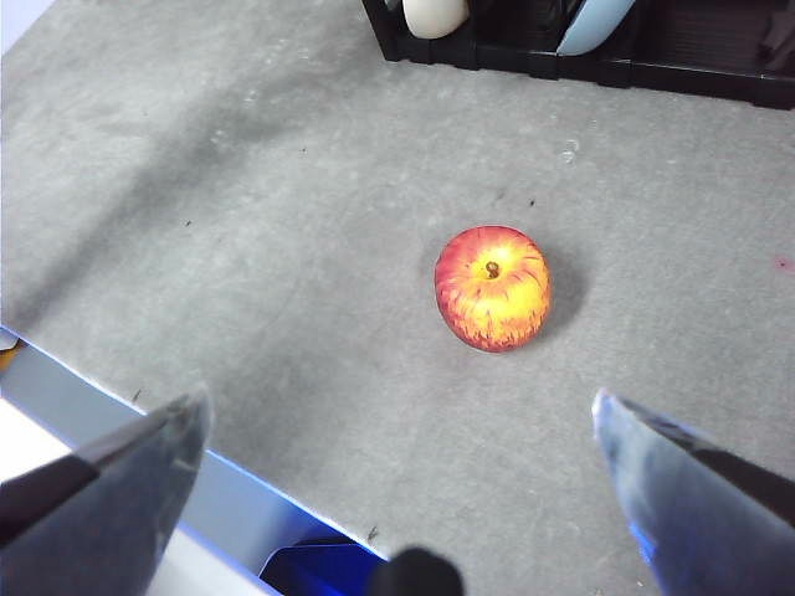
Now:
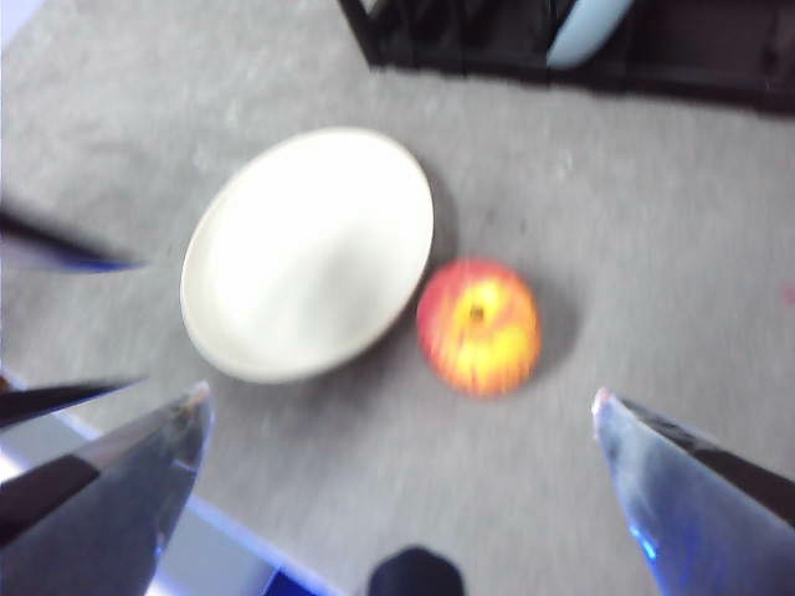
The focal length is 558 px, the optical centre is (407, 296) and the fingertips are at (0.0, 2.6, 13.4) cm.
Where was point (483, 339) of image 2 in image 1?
[497, 294]
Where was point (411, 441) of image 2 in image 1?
[425, 392]
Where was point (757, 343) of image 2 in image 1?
[751, 306]
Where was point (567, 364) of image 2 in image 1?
[573, 322]
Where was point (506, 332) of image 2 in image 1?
[519, 287]
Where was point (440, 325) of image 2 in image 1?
[457, 281]
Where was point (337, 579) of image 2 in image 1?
[353, 522]
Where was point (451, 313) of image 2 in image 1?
[468, 269]
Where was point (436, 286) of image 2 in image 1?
[453, 245]
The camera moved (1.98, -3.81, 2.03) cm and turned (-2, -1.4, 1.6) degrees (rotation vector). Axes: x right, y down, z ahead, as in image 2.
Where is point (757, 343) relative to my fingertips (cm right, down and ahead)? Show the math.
Match in image 1: (751, 306)
Lens distortion: small
With the camera's turn undone = (751, 306) rotated by (2, 1.4, -1.6) degrees = (770, 277)
Parallax in y = 277 − 343 = -66 px
Pixels from centre = 277 − 296 = -19 px
Depth = (focal length × move down − pixels from centre × move ahead) ÷ parallax = (558 × (-3.81) − (-19) × 2.03) ÷ (-66) = (-2125.98 − (-38.57)) ÷ (-66) = -2087.41 ÷ (-66) = 31.6 cm
Right of the camera ≈ 19.6 cm
Down from the camera ≈ 2.7 cm
Offset = (right, down, depth) − fingertips = (19.6, 2.7, 31.6) − (0.0, 2.6, 13.4) = (19.6, 0.1, 18.2) cm
If I closed now, would that point be between the fingertips? no
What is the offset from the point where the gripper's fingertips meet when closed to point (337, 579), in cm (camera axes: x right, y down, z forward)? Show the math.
Match in image 1: (353, 522)
Lens distortion: small
With the camera's turn undone = (353, 522) rotated by (2, 1.4, -1.6) degrees = (373, 500)
Parallax in y = 500 − 579 = -79 px
Pixels from centre = 500 − 296 = 204 px
Depth = (focal length × move down − pixels from centre × move ahead) ÷ parallax = (558 × (-3.81) − 204 × 2.03) ÷ (-79) = (-2125.98 − 414.12) ÷ (-79) = -2540.1 ÷ (-79) = 32.2 cm
Right of the camera = (x − centre x) × depth ÷ focal length = (337 − 407) × 32.2 ÷ 558 = -4.0 cm
Down from the camera = (y − centre y) × depth ÷ focal length = (579 − 296) × 32.2 ÷ 558 = 16.3 cm
Offset = (right, down, depth) − fingertips = (-4.0, 16.3, 32.2) − (0.0, 2.6, 13.4) = (-4.0, 13.7, 18.8) cm
If I closed now, would that point be between the fingertips? no
